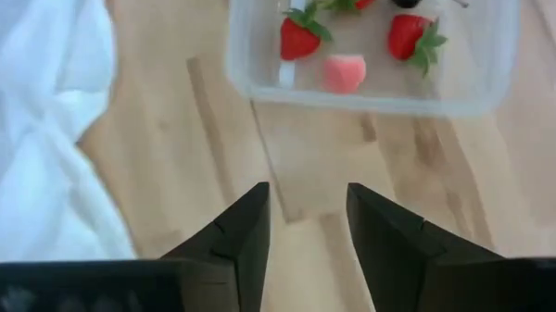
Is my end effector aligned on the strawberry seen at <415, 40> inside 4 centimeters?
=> No
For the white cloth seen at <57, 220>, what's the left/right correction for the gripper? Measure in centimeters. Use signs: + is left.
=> 20.7
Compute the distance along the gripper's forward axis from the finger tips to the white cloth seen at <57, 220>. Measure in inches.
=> 4.7
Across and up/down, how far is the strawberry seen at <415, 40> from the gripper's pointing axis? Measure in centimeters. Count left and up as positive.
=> (-8.2, 5.0)
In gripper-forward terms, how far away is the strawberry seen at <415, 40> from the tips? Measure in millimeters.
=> 136
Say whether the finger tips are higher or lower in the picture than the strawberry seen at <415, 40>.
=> Lower
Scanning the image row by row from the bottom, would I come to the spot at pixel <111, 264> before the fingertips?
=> Yes
